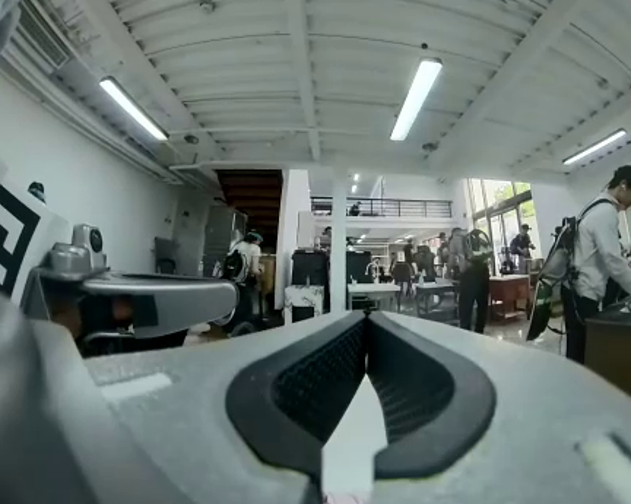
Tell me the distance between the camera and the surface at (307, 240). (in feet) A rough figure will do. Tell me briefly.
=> The surface at (307, 240) is at a depth of 15 feet.
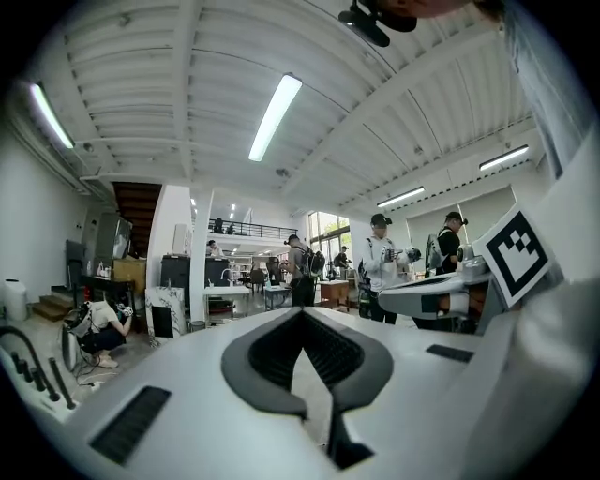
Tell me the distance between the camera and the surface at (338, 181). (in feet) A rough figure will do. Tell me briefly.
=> The surface at (338, 181) is at a depth of 9 feet.
